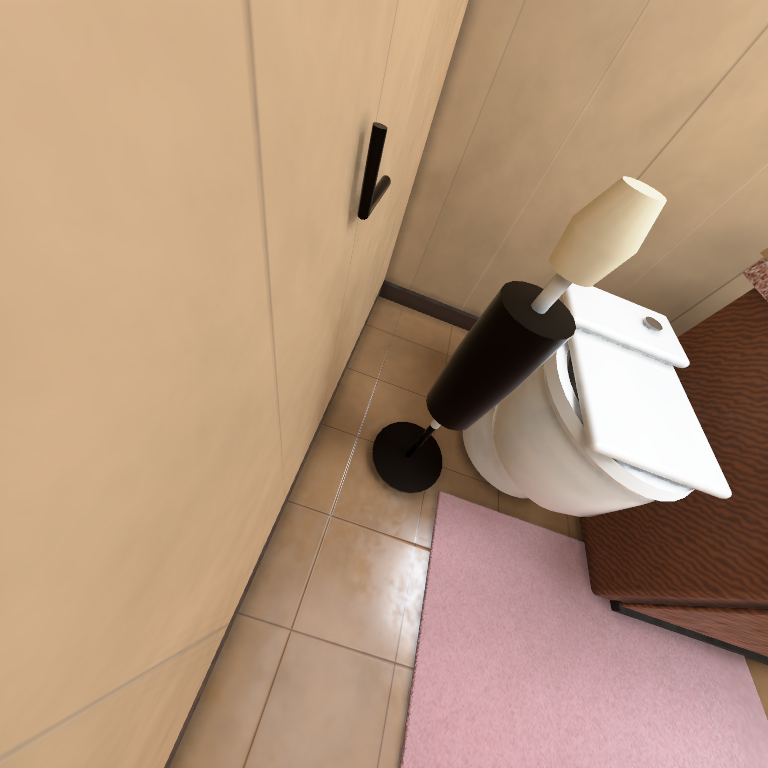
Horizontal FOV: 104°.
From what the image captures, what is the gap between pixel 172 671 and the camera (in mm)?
394

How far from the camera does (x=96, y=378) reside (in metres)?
0.13

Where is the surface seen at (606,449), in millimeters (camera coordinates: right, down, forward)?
(469, 138, 622)

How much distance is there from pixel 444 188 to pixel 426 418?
953 millimetres

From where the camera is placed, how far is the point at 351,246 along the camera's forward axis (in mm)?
518

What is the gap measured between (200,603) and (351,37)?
0.65 meters

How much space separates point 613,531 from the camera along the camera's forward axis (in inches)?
40.79

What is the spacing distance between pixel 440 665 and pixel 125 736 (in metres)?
0.78

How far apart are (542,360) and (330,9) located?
1.696 feet

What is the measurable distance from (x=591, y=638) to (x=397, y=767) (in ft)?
2.27

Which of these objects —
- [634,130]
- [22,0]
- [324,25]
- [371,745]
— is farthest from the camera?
[634,130]

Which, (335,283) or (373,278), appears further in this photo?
(373,278)

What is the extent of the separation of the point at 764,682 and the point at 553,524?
0.83 meters

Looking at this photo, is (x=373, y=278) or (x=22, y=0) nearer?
(x=22, y=0)

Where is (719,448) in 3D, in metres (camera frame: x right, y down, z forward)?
(0.943, 0.181, 0.829)

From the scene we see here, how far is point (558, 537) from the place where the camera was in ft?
3.66

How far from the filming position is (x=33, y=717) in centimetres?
16.5

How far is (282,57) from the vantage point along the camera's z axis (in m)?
0.17

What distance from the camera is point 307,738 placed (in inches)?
27.43

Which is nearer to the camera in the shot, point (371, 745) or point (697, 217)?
point (371, 745)

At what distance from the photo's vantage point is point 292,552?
0.89 meters

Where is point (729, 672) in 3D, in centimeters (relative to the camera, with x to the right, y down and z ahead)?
(117.3, 98.0, 100.2)

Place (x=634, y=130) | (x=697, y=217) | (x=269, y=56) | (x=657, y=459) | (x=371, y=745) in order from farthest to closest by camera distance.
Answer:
(x=697, y=217) > (x=634, y=130) > (x=371, y=745) > (x=657, y=459) > (x=269, y=56)
